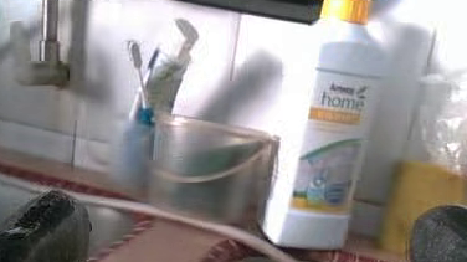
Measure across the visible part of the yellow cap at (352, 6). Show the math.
Real size: about 3.8 cm
Edge pixels: (325, 3), (369, 9)
Size in pixels = sqrt((369 - 325)^2 + (9 - 3)^2) = 44 px
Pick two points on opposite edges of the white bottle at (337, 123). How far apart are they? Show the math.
Real size: about 7.5 cm
Edge pixels: (286, 112), (368, 131)
Size in pixels = sqrt((368 - 286)^2 + (131 - 112)^2) = 84 px
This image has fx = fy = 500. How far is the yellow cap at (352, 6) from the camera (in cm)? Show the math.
Depth = focal length * real size / size in pixels = 500 * 3.8 / 44 = 43.2 cm
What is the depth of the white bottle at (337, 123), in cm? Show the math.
Depth = focal length * real size / size in pixels = 500 * 7.5 / 84 = 44.6 cm
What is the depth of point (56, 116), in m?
0.631
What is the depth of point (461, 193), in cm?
46.4
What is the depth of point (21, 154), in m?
0.644
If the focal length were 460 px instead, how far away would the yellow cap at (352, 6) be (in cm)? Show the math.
Depth = focal length * real size / size in pixels = 460 * 3.8 / 44 = 39.7 cm
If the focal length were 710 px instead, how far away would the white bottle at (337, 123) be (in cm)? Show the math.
Depth = focal length * real size / size in pixels = 710 * 7.5 / 84 = 63.4 cm
